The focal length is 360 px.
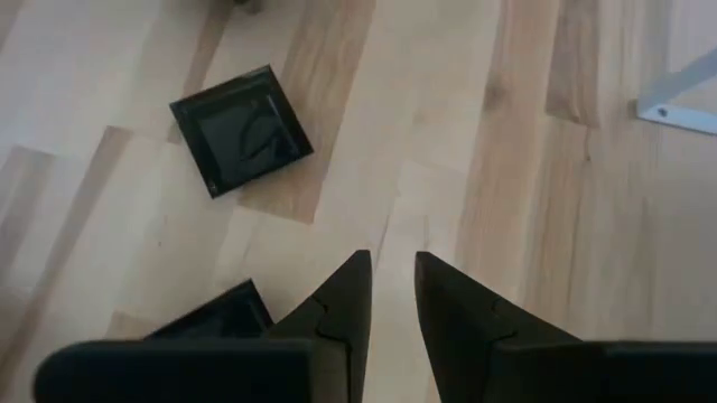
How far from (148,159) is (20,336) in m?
0.112

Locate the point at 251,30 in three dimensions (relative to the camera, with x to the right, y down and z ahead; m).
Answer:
(-0.071, -0.114, 0.239)

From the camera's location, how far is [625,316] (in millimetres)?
224

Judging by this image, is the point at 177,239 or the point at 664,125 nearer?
the point at 177,239

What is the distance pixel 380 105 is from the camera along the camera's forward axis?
9.33 inches

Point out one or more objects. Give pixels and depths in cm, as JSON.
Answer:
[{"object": "square plate", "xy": [242, 130], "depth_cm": 21.4}]

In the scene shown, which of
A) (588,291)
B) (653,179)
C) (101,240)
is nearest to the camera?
(101,240)

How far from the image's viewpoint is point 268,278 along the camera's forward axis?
0.682 feet

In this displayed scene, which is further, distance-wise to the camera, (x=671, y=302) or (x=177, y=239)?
(x=671, y=302)

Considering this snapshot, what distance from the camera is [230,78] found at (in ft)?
0.756

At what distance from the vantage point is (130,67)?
225mm

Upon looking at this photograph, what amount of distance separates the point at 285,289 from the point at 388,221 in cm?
7.2

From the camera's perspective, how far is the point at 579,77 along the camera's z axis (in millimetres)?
257

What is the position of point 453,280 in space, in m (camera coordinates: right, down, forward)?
(0.022, 0.018, 0.085)

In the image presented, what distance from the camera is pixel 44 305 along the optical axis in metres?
0.193

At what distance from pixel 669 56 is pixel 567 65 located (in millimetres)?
83

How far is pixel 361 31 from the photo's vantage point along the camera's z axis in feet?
0.810

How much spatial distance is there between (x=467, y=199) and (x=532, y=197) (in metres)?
0.044
